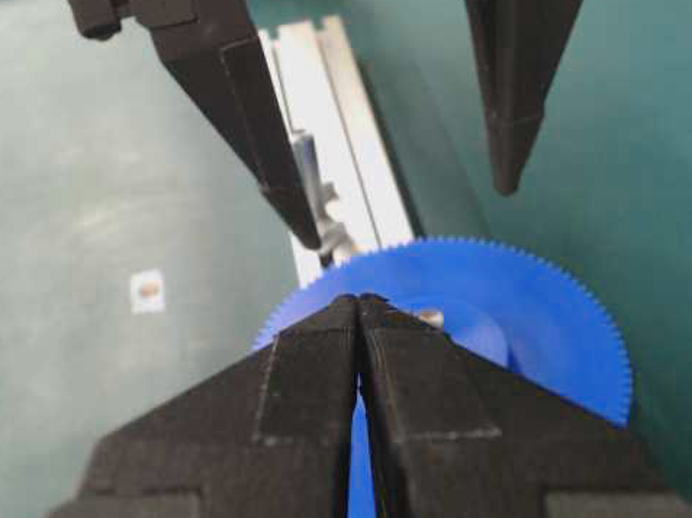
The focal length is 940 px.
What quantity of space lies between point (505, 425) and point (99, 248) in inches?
17.84

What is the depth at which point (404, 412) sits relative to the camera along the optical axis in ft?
0.340

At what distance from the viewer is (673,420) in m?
0.394

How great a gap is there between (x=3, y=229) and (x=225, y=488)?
50.0cm

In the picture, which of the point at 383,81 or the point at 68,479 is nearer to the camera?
the point at 68,479

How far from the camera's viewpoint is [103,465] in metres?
0.088

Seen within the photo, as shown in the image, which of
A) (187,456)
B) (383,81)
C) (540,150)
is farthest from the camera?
(383,81)

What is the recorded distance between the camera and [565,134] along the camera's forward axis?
0.540m

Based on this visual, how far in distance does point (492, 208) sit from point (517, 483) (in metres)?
0.426

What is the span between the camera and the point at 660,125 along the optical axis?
53.4 centimetres

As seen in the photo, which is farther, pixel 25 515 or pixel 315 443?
pixel 25 515

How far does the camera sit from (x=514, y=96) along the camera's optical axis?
258 mm

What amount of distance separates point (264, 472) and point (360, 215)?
395 mm

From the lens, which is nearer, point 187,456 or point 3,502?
point 187,456

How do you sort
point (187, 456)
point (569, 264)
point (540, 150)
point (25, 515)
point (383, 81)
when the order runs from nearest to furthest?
point (187, 456), point (25, 515), point (569, 264), point (540, 150), point (383, 81)

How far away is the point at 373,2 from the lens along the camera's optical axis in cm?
67.5

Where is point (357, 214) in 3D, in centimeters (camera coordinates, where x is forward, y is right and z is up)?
(48.1, 0.6, 2.3)

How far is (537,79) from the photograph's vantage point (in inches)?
10.02

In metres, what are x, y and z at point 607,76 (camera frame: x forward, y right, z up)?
(0.574, 0.158, 0.110)

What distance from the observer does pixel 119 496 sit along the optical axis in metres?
0.082

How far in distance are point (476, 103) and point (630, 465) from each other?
50.0cm

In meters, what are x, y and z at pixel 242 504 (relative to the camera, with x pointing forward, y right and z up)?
(0.082, -0.009, -0.021)

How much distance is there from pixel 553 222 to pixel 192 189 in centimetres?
20.7
